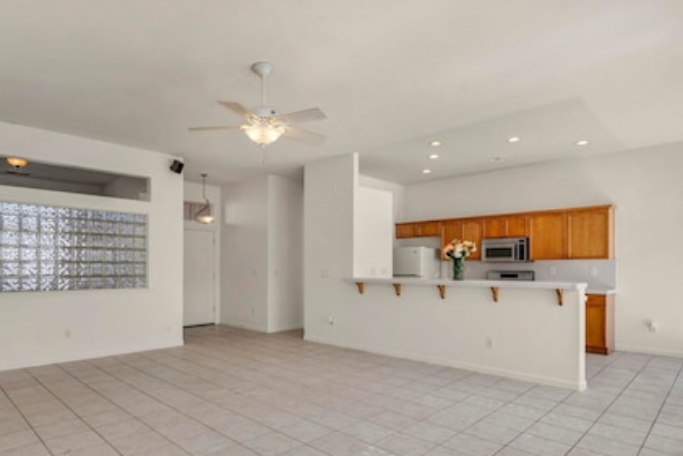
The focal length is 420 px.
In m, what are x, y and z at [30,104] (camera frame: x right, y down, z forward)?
(-3.23, -1.26, 4.20)

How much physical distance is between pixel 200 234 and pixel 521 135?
5833 mm

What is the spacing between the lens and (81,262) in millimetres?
5221

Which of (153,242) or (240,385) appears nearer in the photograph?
(240,385)

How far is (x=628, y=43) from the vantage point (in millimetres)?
3478

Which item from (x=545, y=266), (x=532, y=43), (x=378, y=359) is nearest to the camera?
(x=532, y=43)

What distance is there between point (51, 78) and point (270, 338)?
4.67m

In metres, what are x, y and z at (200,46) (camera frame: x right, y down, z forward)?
(-1.09, -1.35, 3.23)

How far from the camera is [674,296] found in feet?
19.9

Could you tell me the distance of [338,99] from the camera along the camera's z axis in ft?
14.2

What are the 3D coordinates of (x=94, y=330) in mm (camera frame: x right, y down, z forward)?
(-3288, 1359, 5210)

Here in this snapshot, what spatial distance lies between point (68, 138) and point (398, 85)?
4113mm

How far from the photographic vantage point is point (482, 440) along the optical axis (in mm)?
2924

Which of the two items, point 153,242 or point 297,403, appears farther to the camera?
point 153,242

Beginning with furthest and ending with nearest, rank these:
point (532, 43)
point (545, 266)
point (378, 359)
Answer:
point (545, 266), point (378, 359), point (532, 43)

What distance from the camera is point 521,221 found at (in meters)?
7.12

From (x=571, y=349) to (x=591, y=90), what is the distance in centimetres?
248

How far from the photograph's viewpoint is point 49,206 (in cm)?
496

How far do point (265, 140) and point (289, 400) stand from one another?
2291mm

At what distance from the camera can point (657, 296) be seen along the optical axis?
6183mm

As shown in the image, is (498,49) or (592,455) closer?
(592,455)

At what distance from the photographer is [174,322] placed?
607 centimetres

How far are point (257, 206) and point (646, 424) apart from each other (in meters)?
6.27
